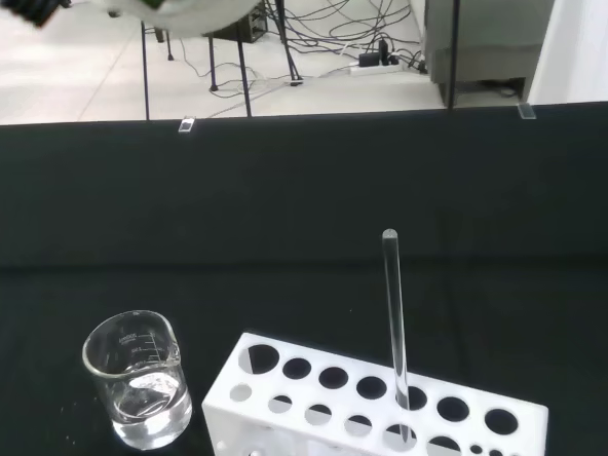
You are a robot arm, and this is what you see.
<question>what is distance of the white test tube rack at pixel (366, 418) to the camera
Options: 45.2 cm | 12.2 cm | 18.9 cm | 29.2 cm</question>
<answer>45.2 cm</answer>
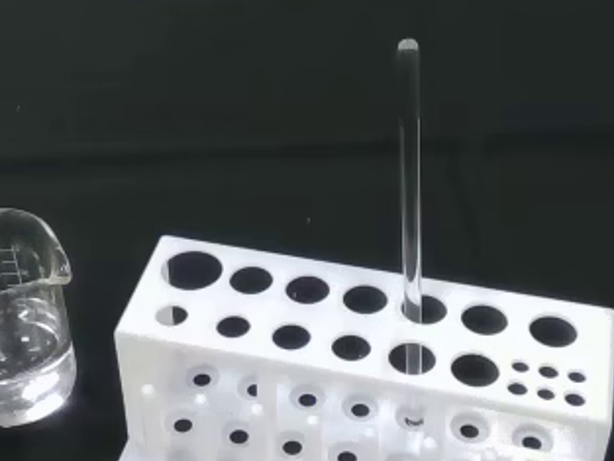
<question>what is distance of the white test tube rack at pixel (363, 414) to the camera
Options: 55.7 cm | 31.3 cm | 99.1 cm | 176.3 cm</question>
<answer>55.7 cm</answer>
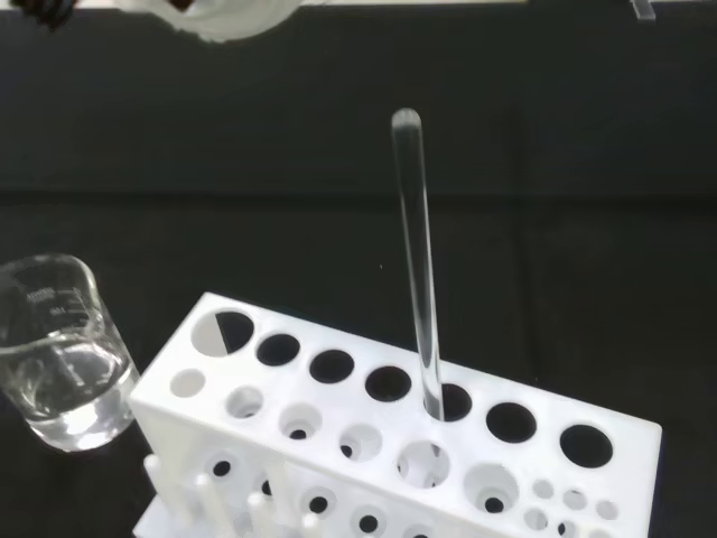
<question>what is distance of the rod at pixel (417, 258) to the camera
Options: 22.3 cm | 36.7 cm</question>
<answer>22.3 cm</answer>
